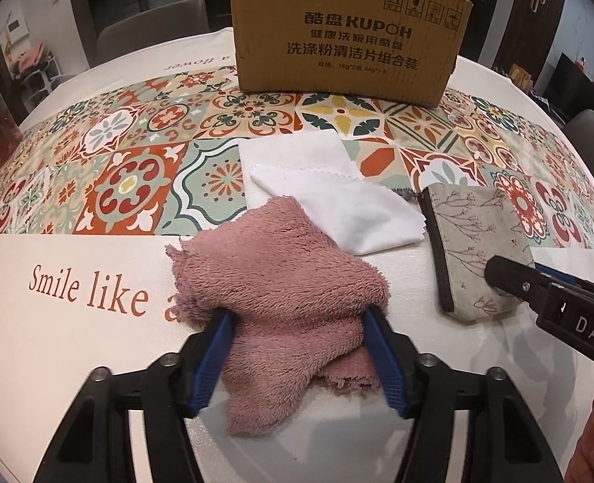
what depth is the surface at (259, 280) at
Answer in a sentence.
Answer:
It's about 11.3 centimetres away.
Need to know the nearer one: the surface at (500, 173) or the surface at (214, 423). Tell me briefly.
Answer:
The surface at (214, 423), I think.
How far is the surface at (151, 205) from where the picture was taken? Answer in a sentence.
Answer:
The camera is 16.6 centimetres from the surface at (151, 205).
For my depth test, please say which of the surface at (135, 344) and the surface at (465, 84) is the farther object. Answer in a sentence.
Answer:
The surface at (465, 84), it's more distant.
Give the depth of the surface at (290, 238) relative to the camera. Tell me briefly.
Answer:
Around 13.3 centimetres.
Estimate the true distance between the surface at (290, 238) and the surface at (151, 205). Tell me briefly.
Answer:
roughly 11.2 centimetres
